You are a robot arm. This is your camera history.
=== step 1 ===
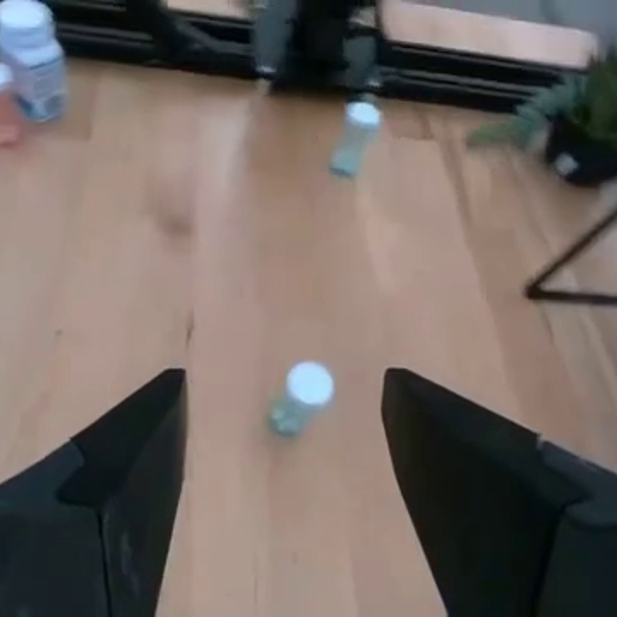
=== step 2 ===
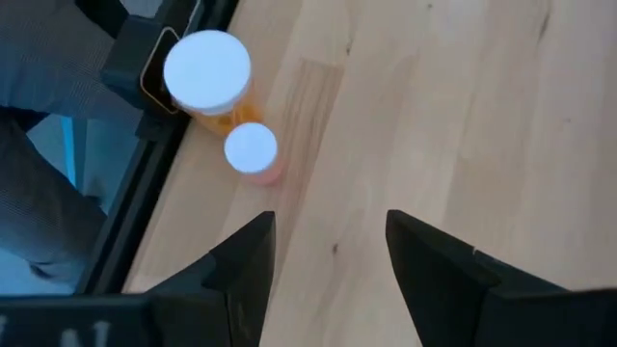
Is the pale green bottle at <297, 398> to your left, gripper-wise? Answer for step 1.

nope

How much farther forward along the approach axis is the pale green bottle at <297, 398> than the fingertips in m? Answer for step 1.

about 0.176 m

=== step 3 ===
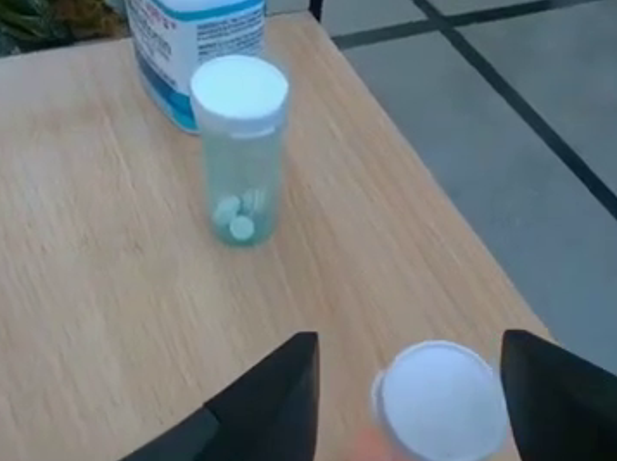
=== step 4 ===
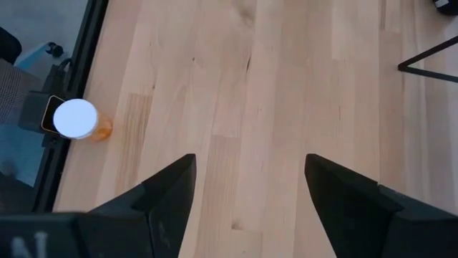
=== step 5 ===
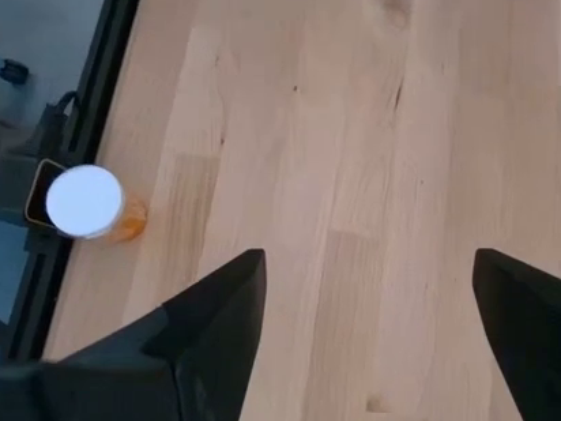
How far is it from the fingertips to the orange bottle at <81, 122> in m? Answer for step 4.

about 0.235 m

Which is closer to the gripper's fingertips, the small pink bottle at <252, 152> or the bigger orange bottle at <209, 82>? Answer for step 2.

the small pink bottle

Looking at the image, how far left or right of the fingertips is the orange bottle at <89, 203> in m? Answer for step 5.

left 0.161 m

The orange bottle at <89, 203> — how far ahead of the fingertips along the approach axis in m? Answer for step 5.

about 0.160 m

